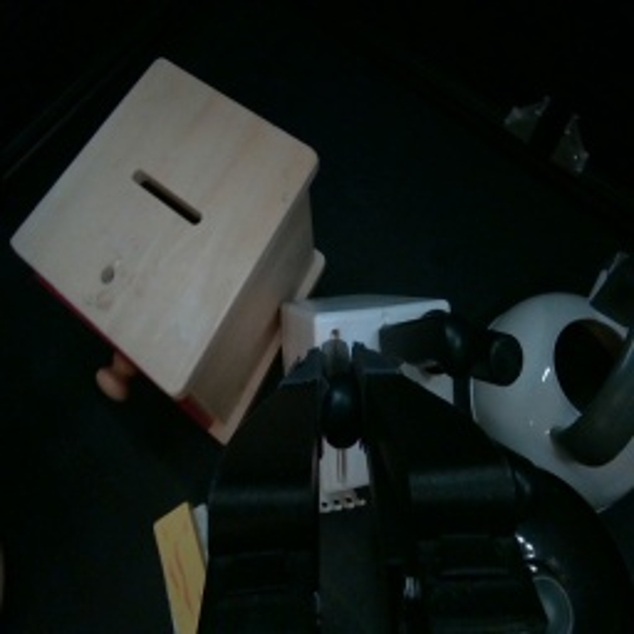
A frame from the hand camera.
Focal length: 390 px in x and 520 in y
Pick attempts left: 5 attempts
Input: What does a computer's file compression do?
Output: It makes files take up less storage space by encoding their data more efficiently.
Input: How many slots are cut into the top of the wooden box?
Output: There is one slot in the top of the wooden box.
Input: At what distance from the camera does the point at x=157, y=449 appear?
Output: 34 centimetres.
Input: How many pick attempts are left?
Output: 5 attempts
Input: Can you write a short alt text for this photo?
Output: A black gripper reaches over a dark surface towards a small white object, with a slotted wooden box and a rounded white pot nearby.
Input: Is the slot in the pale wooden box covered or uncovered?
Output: The slot is uncovered.
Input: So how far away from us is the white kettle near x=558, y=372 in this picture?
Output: 27 centimetres.
